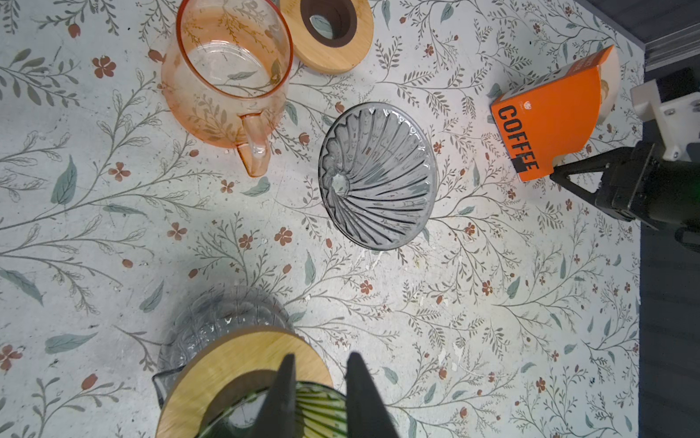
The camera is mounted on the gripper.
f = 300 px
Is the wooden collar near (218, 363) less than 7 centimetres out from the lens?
No
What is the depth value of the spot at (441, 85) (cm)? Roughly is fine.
~38 centimetres
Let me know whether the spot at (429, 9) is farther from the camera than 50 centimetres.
No
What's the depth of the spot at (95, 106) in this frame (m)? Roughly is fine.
~0.21 metres
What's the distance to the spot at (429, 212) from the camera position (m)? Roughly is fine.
~0.26 metres
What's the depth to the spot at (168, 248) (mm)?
~238 millimetres
